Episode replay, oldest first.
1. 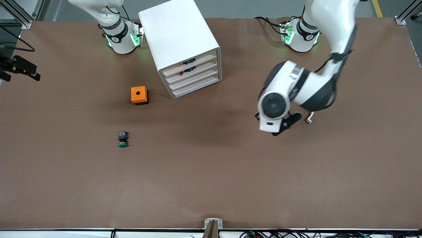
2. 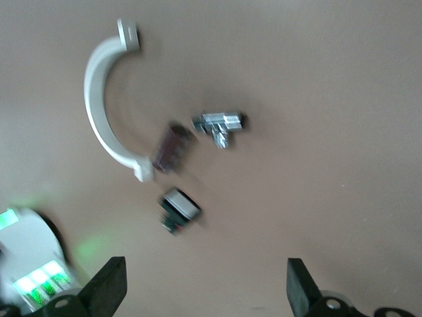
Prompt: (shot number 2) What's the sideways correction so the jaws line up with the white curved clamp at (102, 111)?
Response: Left 16.8 centimeters

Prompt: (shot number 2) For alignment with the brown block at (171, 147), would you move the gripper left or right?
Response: Left

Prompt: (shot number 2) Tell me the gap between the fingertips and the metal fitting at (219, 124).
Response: 17.9 centimeters

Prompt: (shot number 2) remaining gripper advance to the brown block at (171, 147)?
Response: 17.9 centimeters

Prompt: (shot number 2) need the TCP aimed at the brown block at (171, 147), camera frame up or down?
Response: Up

